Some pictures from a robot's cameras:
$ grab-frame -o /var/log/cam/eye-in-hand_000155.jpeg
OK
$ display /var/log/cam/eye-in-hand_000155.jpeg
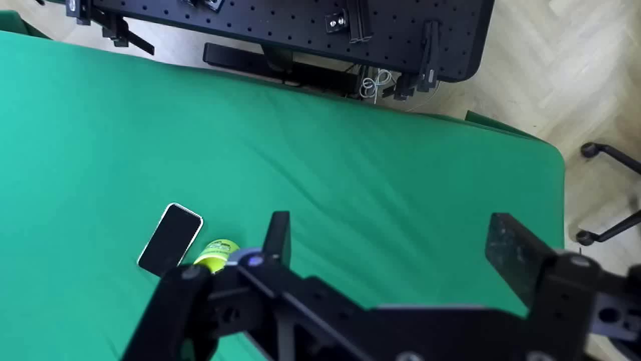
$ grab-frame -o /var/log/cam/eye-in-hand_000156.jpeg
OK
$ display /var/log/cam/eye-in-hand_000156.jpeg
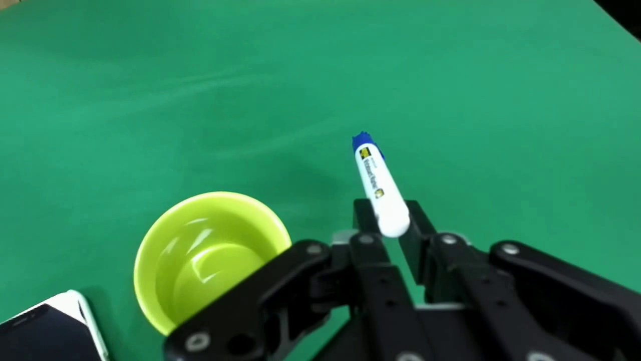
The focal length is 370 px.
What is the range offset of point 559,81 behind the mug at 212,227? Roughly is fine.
238 millimeters

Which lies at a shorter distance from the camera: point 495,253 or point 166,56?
point 495,253

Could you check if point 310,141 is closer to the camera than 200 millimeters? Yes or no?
no

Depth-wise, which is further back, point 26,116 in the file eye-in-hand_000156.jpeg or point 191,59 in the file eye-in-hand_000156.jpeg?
point 191,59 in the file eye-in-hand_000156.jpeg

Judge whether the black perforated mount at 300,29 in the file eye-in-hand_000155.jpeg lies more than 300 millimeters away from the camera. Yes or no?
yes

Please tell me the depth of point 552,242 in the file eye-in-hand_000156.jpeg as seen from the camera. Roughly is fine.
370 millimeters

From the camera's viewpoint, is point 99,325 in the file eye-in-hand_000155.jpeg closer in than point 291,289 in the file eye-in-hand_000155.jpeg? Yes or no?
no

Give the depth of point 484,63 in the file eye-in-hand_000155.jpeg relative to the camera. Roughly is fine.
1497 millimeters

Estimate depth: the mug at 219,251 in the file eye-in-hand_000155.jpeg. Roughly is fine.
681 millimeters

